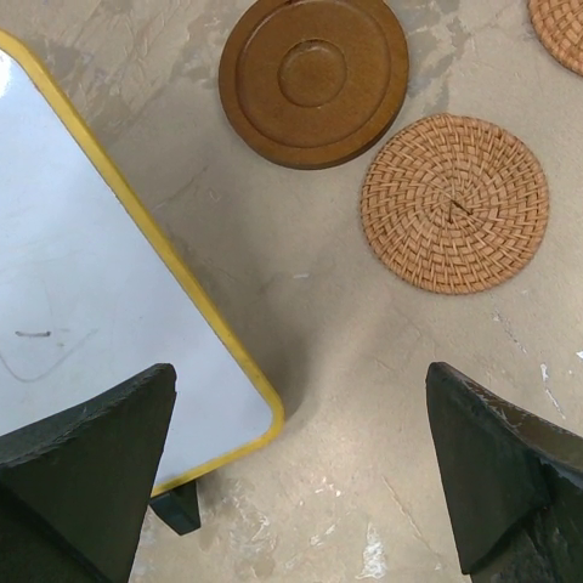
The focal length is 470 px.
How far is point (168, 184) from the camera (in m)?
0.29
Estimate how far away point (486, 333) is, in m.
0.25
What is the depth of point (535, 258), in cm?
25.2
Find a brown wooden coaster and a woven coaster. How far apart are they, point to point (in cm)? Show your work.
Brown wooden coaster: pixel (315, 69), depth ≈ 27.1 cm
Woven coaster: pixel (456, 201), depth ≈ 25.4 cm
Offset in the image plane ≈ 11.0 cm
Depth offset = 27.1 − 25.4 = 1.7 cm
Total distance = √(offset in the image plane² + depth offset²) = √(11.0² + 1.7²) = 11.1 cm
